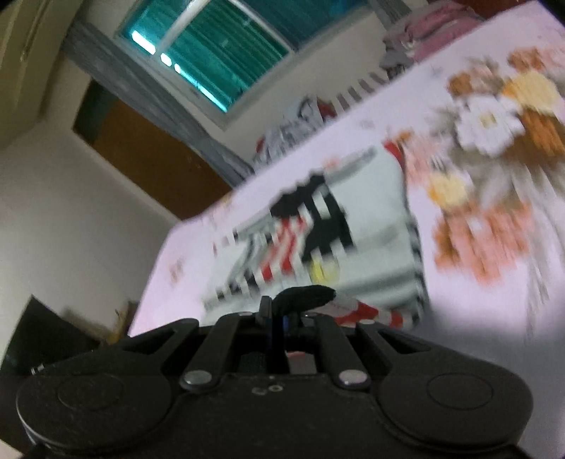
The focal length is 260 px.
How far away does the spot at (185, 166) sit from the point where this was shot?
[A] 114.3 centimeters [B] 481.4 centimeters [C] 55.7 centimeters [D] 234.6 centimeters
D
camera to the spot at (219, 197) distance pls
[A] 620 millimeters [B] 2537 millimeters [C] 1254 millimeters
B
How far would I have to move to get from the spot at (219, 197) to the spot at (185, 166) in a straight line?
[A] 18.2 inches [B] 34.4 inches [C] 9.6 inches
A
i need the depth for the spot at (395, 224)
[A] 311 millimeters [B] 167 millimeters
A
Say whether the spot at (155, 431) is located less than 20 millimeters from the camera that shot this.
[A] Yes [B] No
B
